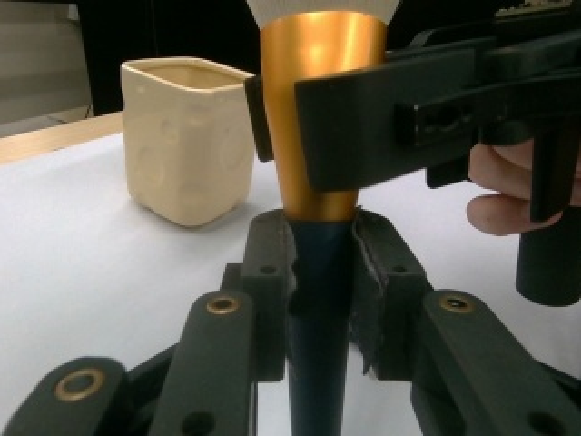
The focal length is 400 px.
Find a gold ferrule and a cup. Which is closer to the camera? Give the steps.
Gold ferrule: pixel (325, 42), depth ≈ 7.6 cm
Cup: pixel (189, 148), depth ≈ 26.3 cm
Compare the depths: 7.6 < 26.3
Closer: gold ferrule
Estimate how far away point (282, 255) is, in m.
0.07
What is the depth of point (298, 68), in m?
0.08
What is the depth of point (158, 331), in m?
0.22
